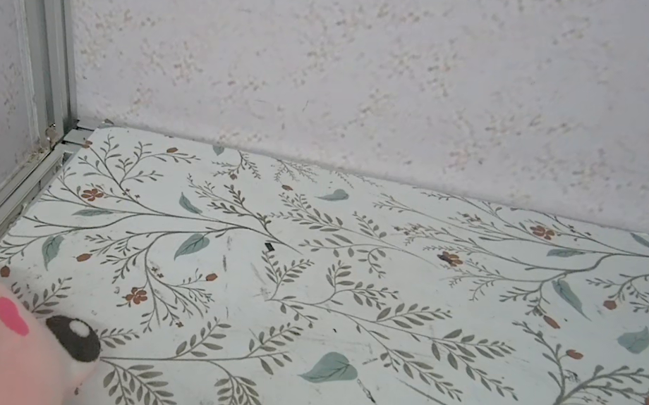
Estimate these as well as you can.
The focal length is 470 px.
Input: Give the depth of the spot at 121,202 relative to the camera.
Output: about 332 mm
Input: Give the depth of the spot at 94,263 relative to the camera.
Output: about 276 mm
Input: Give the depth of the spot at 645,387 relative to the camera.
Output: about 325 mm
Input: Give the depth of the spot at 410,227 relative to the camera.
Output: about 397 mm
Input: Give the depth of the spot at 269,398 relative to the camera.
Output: about 239 mm
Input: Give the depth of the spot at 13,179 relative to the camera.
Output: about 381 mm
